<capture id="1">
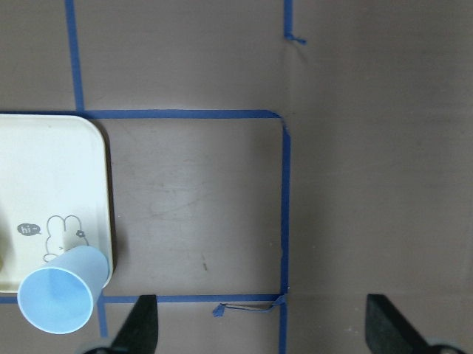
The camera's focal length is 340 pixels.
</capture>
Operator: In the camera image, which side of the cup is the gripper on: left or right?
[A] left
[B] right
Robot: [B]
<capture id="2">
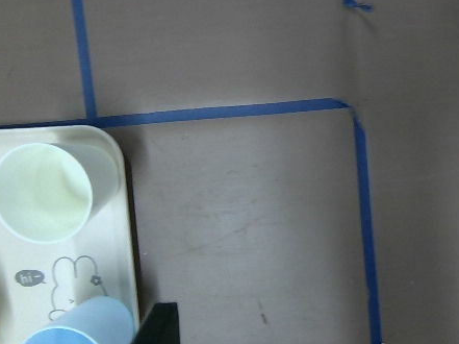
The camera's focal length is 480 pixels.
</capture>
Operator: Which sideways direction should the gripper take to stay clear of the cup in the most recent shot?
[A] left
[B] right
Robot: [B]
